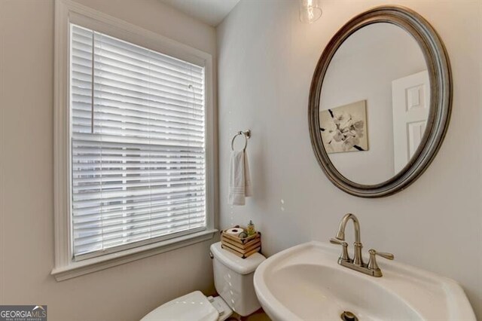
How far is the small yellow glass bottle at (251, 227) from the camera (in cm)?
135.7
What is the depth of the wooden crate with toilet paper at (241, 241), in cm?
131.7
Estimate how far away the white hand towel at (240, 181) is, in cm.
137.1
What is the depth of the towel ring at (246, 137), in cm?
146.4
